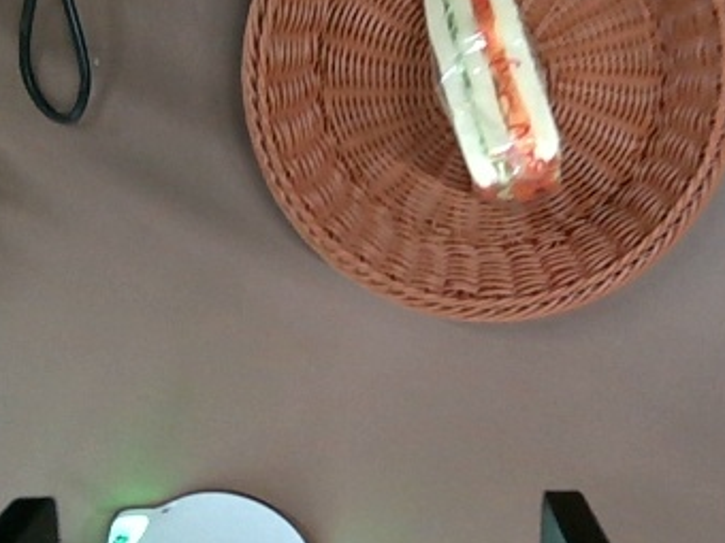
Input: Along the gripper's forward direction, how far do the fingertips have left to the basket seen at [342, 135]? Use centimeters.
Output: 38.8 cm
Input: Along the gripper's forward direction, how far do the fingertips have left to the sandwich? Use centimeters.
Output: 29.7 cm
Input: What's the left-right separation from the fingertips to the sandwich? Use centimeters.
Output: right 5.7 cm
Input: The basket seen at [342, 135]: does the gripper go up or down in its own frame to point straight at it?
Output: up
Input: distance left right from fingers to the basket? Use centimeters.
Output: left 2.9 cm
